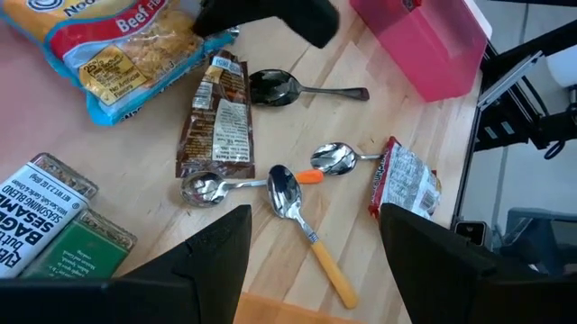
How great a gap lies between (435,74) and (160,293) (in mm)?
522

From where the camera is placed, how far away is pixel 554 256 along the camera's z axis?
140.8 centimetres

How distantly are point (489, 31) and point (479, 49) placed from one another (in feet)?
0.829

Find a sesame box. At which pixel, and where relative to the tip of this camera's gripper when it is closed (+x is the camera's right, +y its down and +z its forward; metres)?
(54, 216), offset (-0.161, 0.014, 0.074)

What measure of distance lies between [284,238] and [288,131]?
122mm

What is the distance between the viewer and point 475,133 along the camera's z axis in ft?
1.948

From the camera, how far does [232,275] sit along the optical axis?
8.2 centimetres

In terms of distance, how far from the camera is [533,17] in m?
3.510

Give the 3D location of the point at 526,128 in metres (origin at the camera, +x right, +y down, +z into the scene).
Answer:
(0.590, -0.092, 0.726)

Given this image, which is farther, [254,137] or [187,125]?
[254,137]

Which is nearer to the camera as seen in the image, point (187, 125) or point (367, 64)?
point (187, 125)

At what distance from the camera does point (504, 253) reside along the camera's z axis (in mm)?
1294

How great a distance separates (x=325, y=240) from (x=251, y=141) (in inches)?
5.69

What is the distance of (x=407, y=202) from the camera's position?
387 mm

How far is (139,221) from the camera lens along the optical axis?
245 millimetres

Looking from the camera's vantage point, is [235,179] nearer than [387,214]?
No

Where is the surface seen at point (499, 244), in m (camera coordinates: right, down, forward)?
(0.975, 0.374, 1.356)

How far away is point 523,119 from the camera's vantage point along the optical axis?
0.712 m
